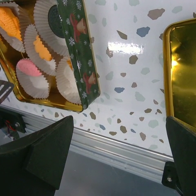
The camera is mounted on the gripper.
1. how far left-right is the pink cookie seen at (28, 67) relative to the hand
0.173 metres left
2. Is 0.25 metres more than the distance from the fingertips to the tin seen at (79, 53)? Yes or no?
yes
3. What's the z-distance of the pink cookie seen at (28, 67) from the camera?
~0.299 metres
